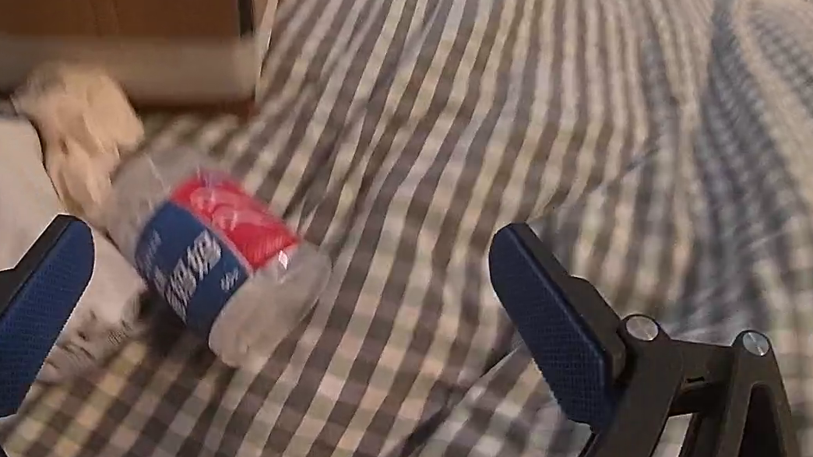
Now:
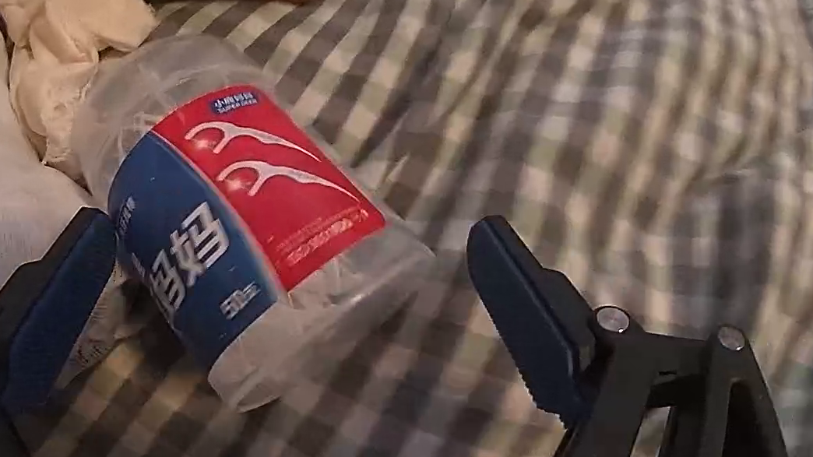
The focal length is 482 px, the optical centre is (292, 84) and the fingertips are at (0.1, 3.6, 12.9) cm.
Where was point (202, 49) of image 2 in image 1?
[181, 152]
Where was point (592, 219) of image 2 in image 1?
[436, 246]
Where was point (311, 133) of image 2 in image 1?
[251, 197]
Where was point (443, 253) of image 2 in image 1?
[336, 271]
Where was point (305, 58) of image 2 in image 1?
[247, 154]
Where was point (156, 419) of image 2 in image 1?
[160, 387]
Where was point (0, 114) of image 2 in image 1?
[46, 189]
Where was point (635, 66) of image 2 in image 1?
[470, 147]
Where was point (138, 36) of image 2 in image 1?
[136, 141]
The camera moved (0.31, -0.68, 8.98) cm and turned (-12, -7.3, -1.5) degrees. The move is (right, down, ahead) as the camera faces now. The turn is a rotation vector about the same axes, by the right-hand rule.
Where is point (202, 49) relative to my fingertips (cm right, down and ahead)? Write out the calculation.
In image 1: (181, 152)
Lens distortion: small
Without the rotation = (181, 152) rotated by (12, 7.3, 1.5) degrees = (245, 48)
Shift in x = 245 - 202 = 43 px
Pixels from centre = 245 - 292 = -47 px
Depth = (focal length · move right - pixels from centre · move ahead) / shift = (482 · 0.31 - (-47) · 8.98) / 43 = (149.42 - (-422.06)) / 43 = 571.48 / 43 = 13.3 cm
Right of the camera = (x - centre x) · depth / focal length = (202 - 292) · 13.3 / 482 = -2.5 cm
Down from the camera = (y - centre y) · depth / focal length = (49 - 84) · 13.3 / 482 = -1.0 cm
From the fingertips = (right, down, depth) - fingertips = (-2.5, -1.0, 13.3) - (0.1, 3.6, 12.9) = (-2.6, -4.6, 0.4) cm
Between the fingers? no
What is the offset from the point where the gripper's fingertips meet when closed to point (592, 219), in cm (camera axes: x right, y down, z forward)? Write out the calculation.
In image 1: (436, 246)
Lens distortion: too large to triangulate
Depth ≈ 11.6 cm
Right of the camera ≈ 8.7 cm
Down from the camera ≈ 3.9 cm
From the fingertips = (right, down, depth) - fingertips = (8.7, 3.9, 11.6) - (0.1, 3.6, 12.9) = (8.6, 0.3, -1.3) cm
Between the fingers? no
